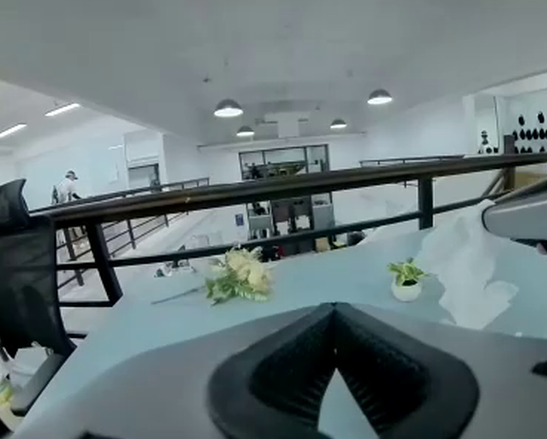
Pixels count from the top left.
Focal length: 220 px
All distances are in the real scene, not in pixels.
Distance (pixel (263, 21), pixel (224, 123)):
11.8 feet
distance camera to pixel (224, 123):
20.2 feet
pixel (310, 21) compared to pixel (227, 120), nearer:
Pixel (310, 21)
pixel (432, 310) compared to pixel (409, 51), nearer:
Pixel (432, 310)
